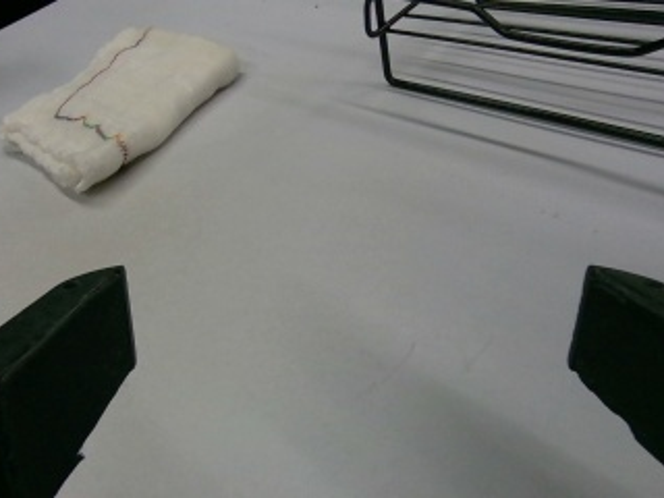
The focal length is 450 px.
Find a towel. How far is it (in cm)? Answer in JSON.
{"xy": [106, 119], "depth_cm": 28.0}
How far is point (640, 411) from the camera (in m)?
0.07
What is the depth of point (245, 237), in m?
0.21
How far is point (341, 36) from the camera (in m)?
0.32
